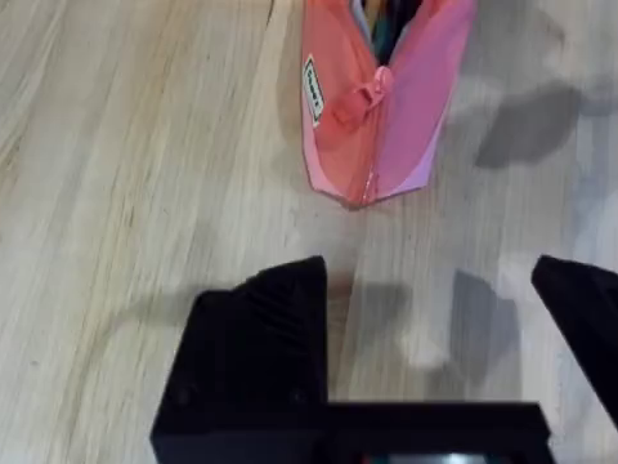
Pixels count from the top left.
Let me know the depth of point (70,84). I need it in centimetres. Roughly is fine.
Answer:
32 centimetres
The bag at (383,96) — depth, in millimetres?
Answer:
220 millimetres
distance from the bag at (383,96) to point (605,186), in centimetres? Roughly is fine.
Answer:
20 centimetres
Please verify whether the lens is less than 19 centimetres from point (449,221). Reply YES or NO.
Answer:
NO
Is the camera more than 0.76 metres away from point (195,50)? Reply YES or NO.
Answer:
NO
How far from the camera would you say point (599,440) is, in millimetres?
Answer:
282 millimetres
